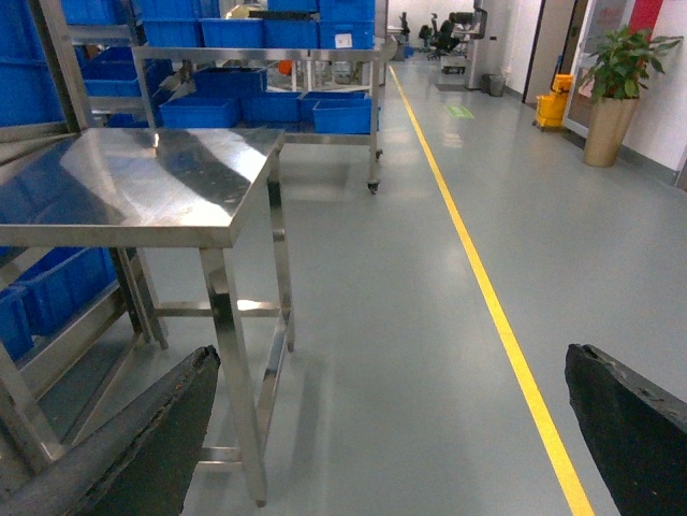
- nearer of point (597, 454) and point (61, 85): point (597, 454)
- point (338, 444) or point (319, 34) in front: point (338, 444)
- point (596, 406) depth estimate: 91mm
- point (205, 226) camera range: 654mm
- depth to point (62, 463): 63mm
